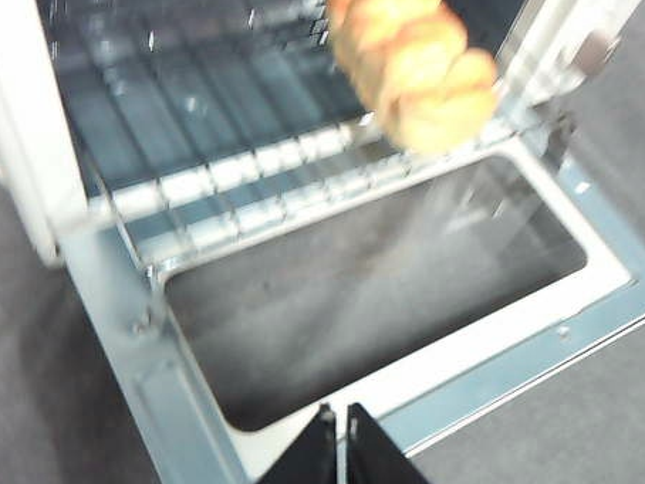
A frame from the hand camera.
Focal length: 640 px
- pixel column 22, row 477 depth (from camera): 291 millimeters
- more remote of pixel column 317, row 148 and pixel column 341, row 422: Pixel column 317, row 148
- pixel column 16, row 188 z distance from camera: 272 millimeters
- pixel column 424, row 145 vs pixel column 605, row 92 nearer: Pixel column 424, row 145
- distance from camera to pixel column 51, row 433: 303 millimeters
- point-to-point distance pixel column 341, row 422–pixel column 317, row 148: 187 millimeters
